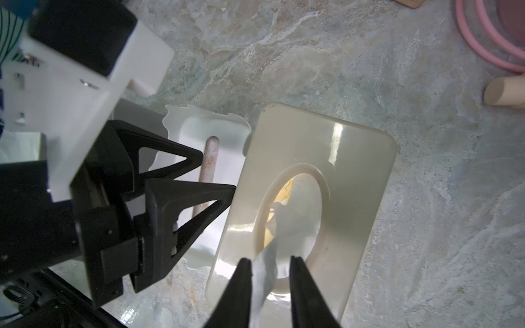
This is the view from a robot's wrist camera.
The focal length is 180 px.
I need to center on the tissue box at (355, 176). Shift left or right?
Right.
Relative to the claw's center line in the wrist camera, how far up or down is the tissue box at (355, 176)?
1.5 centimetres up.
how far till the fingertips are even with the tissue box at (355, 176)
About 5.9 centimetres.
